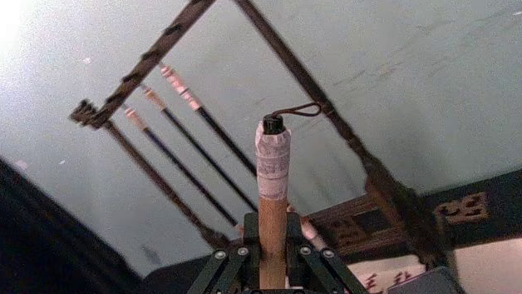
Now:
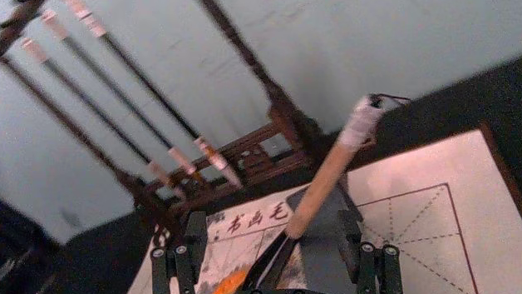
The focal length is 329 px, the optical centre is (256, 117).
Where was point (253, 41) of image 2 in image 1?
[339, 100]
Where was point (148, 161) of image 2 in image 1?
[234, 223]
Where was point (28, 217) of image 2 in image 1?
[115, 250]
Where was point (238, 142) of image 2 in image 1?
[329, 211]
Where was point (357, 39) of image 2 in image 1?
[459, 98]
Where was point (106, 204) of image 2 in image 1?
[185, 246]
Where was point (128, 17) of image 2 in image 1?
[214, 78]
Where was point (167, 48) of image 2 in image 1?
[251, 106]
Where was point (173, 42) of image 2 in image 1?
[257, 100]
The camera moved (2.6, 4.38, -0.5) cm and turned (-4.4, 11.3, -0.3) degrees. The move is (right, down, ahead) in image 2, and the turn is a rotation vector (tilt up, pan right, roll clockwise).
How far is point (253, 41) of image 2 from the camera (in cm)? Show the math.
Match in image 1: (339, 100)
Lens distortion: small
Corrected for the turn = (339, 100) rotated by (4.4, -11.3, 0.3) degrees = (273, 76)
Disparity in y = 76 - 41 = 35 px
Pixels from centre = 76 - 117 = -41 px
Depth = (focal length × move down - pixels from centre × move ahead) / disparity = (329 × 4.38 - (-41) × (-0.5)) / 35 = (1441.02 - 20.5) / 35 = 1420.52 / 35 = 40.6 cm
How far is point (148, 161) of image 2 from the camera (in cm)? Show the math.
Match in image 1: (234, 223)
Lens distortion: small
Corrected for the turn = (234, 223) rotated by (4.4, -11.3, 0.3) degrees = (168, 198)
Disparity in y = 198 - 161 = 37 px
Pixels from centre = 198 - 117 = 81 px
Depth = (focal length × move down - pixels from centre × move ahead) / disparity = (329 × 4.38 - 81 × (-0.5)) / 37 = (1441.02 - (-40.5)) / 37 = 1481.52 / 37 = 40.0 cm
